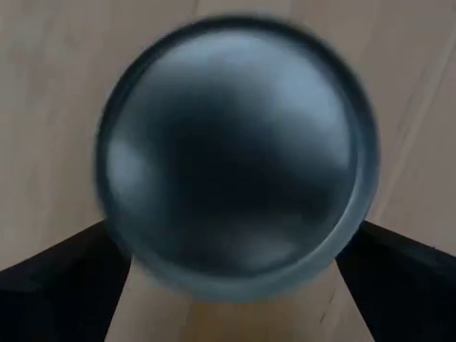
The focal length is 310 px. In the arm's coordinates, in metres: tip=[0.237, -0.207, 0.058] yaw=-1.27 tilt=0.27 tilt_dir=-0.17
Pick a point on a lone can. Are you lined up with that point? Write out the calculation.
Lone can: at (235, 166)
Where the gripper would land: (237, 227)
Gap right in the picture ≈ -0.008 m
Gap up in the picture ≈ 0.025 m
Picture right, in the arm's axes = (cos(yaw), sin(yaw)) = (cos(-1.27), sin(-1.27)) = (0.296, -0.955)
Picture up, in the arm's axes = (-sin(yaw), cos(yaw)) = (0.955, 0.296)
Move = gap right * picture right + gap up * picture up = -0.008 * (0.296, -0.955) + 0.025 * (0.955, 0.296) = (0.022, 0.015) m
Goal = tip + move = (0.237, -0.207) + (0.022, 0.015) = (0.259, -0.192) m
Distance to move = sqrt(0.022^2 + 0.015^2) = 0.027 m
Lined up (within 0.02 m)? 0.027 >= 0.02, so no
